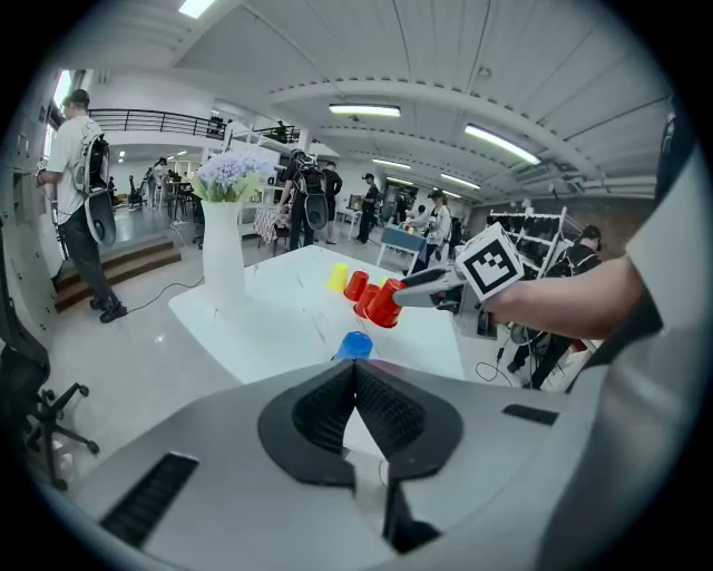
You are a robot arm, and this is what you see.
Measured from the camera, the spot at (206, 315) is 30.0 cm away.
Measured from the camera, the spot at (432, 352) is 37.4 cm away.
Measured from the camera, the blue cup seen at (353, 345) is 25.3 cm away.
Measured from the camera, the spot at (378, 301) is 30.8 cm away.
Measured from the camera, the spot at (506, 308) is 18.8 cm away.
